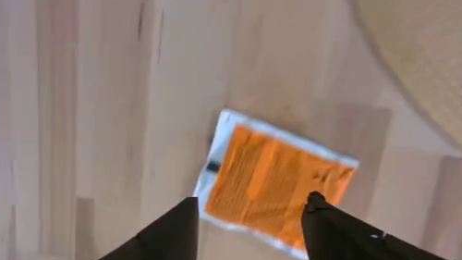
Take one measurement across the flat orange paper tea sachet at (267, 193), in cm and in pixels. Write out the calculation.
Real size ≈ 6.1 cm
Endpoints: (252, 233), (292, 133)
Apparent size = √((292 − 252)² + (233 − 133)²) = 108 px
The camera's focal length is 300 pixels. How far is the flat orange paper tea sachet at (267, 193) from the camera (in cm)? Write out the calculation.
Depth = focal length × real size ÷ apparent size = 300 × 6.1 ÷ 108 = 16.9 cm
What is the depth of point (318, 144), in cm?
16.5
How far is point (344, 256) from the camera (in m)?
0.076
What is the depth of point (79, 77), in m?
0.176
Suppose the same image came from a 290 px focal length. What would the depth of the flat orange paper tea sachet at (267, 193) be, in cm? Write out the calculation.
Depth = focal length × real size ÷ apparent size = 290 × 6.1 ÷ 108 = 16.4 cm
